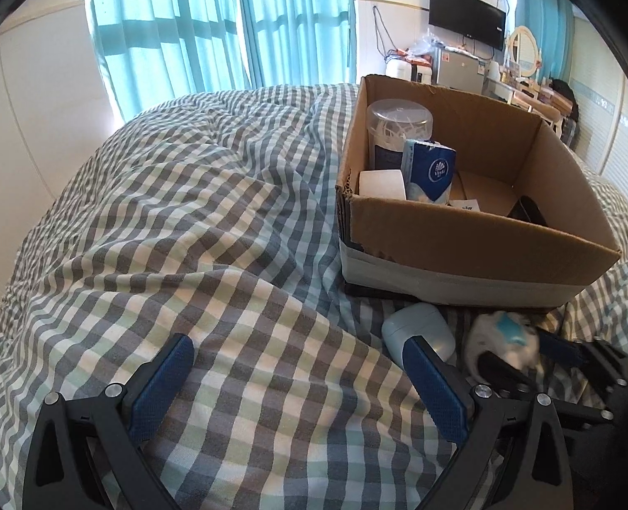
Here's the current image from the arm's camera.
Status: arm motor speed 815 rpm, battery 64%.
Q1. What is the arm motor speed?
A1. The arm motor speed is 815 rpm.

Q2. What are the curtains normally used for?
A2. They are used to cover a window and block light or give privacy.

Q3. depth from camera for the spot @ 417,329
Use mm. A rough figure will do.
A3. Approximately 158 millimetres.

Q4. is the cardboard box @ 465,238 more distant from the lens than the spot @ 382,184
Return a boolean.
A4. False

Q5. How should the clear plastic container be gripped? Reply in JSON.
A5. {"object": "clear plastic container", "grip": "around the sides", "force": "gentle", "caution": "avoid crushing the thin plastic"}

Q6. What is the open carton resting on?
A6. The open carton is resting on the checked fabric.

